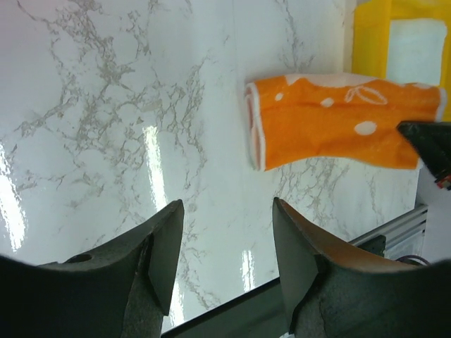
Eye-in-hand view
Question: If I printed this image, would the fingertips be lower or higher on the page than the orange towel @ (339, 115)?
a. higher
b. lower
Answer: b

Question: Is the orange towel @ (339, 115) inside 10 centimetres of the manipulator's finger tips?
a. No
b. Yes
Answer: a

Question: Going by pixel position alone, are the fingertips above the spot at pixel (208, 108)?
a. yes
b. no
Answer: b

